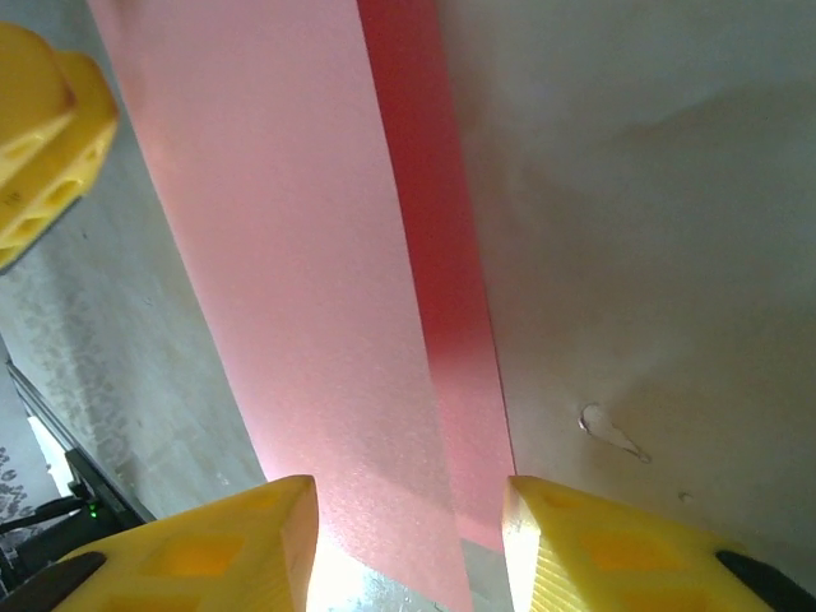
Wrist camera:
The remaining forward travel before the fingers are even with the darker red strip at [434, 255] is 0.7 in.
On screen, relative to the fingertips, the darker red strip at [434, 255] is higher.
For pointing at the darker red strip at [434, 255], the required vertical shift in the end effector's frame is up.
